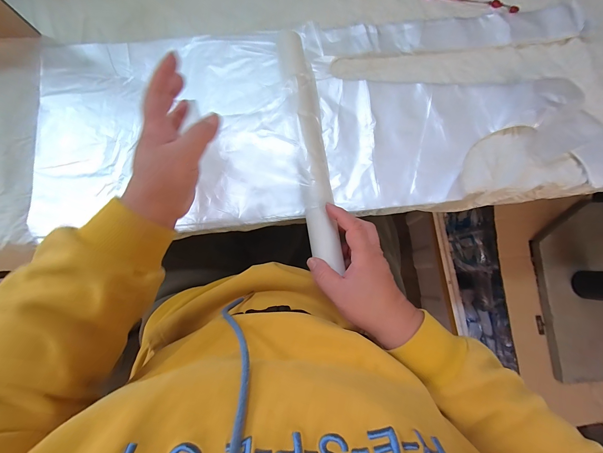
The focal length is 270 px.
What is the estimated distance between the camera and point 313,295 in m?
0.38

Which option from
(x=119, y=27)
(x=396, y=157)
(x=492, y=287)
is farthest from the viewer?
(x=492, y=287)

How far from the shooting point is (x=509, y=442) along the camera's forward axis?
240 millimetres

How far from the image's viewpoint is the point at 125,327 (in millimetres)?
260

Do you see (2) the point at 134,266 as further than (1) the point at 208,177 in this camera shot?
No

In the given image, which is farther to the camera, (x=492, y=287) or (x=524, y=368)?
(x=492, y=287)

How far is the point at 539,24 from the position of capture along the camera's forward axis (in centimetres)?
43.1

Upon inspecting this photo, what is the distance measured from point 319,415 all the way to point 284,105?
35.7 cm

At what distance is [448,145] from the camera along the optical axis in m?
0.40

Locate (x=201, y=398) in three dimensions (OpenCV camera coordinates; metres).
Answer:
(-0.072, 0.124, 0.194)

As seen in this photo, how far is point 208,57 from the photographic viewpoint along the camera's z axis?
41.9 centimetres

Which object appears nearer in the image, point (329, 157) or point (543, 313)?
point (329, 157)

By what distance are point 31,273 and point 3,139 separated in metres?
0.31

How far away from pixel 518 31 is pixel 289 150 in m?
0.42

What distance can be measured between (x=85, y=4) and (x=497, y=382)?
758 mm

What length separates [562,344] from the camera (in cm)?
58.0

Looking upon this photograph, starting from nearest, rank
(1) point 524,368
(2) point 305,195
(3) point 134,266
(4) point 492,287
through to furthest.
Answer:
(3) point 134,266
(2) point 305,195
(1) point 524,368
(4) point 492,287

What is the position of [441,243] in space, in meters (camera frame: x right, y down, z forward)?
(0.396, 0.049, 0.766)

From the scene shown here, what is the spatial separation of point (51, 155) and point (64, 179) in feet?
0.14

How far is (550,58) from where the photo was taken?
42.0cm

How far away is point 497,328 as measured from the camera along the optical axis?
70.7 cm

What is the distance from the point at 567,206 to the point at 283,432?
31.52 inches

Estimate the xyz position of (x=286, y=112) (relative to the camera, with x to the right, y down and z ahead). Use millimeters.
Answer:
(-21, -157, 373)
